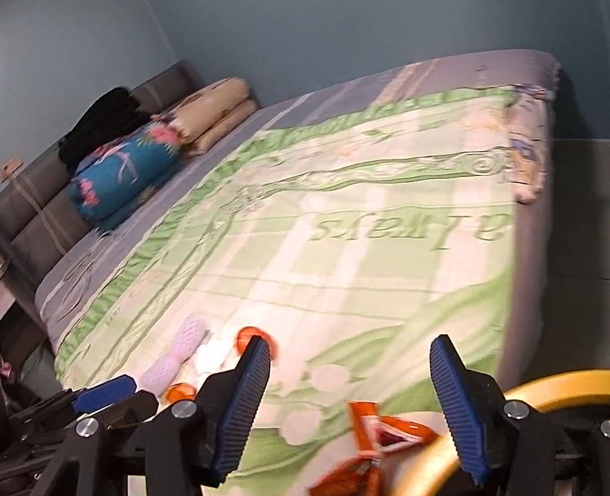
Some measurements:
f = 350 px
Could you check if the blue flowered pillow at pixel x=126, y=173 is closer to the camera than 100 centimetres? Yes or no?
no
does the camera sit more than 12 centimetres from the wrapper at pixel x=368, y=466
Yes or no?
yes
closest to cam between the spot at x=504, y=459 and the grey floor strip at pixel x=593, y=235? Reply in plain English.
Of the grey floor strip at pixel x=593, y=235 and the spot at x=504, y=459, the one nearer the lens is the spot at x=504, y=459.
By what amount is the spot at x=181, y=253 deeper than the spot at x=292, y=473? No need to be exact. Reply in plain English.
The extra depth of the spot at x=181, y=253 over the spot at x=292, y=473 is 59 centimetres.
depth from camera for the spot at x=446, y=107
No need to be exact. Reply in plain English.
The depth of the spot at x=446, y=107 is 74 centimetres.
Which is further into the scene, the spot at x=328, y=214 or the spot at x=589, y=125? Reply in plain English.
Ranking the spot at x=328, y=214 and the spot at x=589, y=125 by depth, the farther comes out as the spot at x=589, y=125.
